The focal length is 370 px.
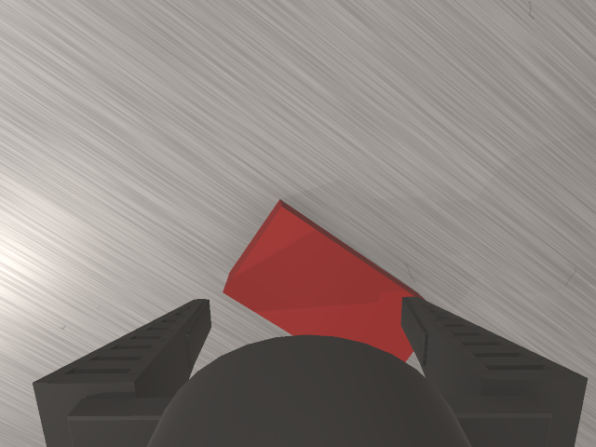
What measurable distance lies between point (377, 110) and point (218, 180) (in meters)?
0.074

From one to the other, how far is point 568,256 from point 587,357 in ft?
0.182

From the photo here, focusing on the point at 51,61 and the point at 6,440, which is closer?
the point at 51,61

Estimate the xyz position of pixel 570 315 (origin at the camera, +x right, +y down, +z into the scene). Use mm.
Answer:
(134, 45, 182)

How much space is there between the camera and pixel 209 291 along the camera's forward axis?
16.6cm

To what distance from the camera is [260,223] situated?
162 mm

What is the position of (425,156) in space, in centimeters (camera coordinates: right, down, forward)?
(5.6, -2.9, 16.3)

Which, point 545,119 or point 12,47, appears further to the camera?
point 545,119

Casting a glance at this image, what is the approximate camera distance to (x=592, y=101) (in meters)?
0.164

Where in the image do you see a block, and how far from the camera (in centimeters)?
(318, 285), 14.3 centimeters

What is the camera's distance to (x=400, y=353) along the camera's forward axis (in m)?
0.150

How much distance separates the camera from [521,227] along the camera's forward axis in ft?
0.564

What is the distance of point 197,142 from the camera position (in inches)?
6.07

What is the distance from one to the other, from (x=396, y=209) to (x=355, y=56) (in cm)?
6.8

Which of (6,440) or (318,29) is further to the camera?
(6,440)

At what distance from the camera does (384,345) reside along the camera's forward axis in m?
0.149

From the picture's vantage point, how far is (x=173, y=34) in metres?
0.146

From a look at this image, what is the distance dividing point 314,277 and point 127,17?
4.91 inches
